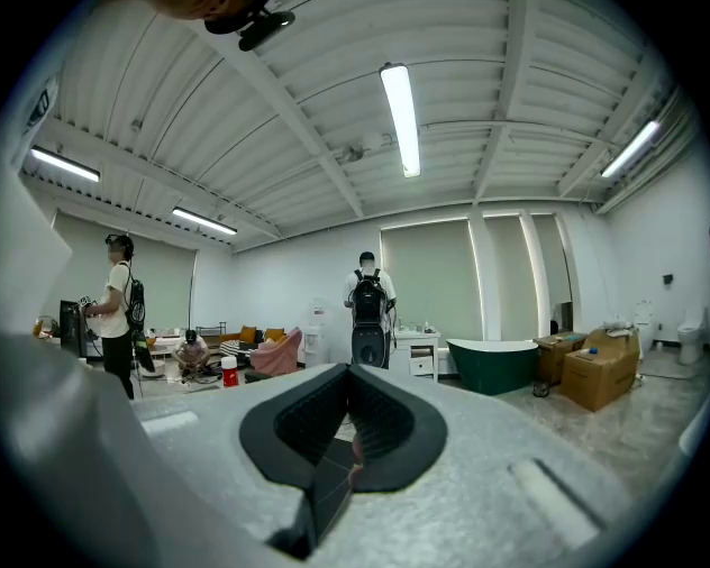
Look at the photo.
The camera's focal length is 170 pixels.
(1) Give me the range from the camera to the point at column 313, row 139. Measure in metres. No need to be exact. Digits only.
Solution: 1.3
(2) Range to the point at column 333, row 354? Measure in metres. No need to be exact. Digits only.
Solution: 2.9
(3) I need the actual distance from the point at column 313, row 139 to the point at column 211, row 354, not the on-screen one. Measure in metres. No need to be exact. Digits only.
Solution: 4.3
(4) distance from camera to the point at column 229, row 358? Measure in metres. No need to be exact. Digits only.
Solution: 0.5
(5) what is distance of the point at column 211, row 354 to the camera
Measure in metres. No need to be exact. Digits only.
Solution: 2.9
